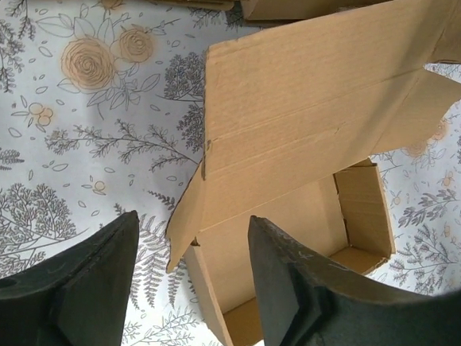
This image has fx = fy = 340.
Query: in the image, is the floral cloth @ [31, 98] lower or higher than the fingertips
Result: Higher
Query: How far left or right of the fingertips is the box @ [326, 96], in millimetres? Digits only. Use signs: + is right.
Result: 77
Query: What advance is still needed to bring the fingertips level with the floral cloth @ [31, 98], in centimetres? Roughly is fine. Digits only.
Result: 12
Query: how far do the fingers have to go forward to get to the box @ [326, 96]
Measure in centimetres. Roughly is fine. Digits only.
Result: 8
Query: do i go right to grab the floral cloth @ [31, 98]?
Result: Nope
